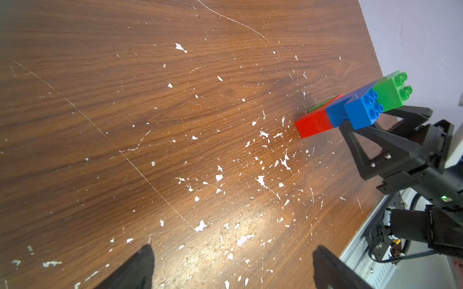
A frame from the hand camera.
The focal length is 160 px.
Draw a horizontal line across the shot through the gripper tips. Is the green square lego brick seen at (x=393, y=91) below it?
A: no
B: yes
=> A
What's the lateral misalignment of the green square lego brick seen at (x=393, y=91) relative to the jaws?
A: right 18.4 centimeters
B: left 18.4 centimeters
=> A
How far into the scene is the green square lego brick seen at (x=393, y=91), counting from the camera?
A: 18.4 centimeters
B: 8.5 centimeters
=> A
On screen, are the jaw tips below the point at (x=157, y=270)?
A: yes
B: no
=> B
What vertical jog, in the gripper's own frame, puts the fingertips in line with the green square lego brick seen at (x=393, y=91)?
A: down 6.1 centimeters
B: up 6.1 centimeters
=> B
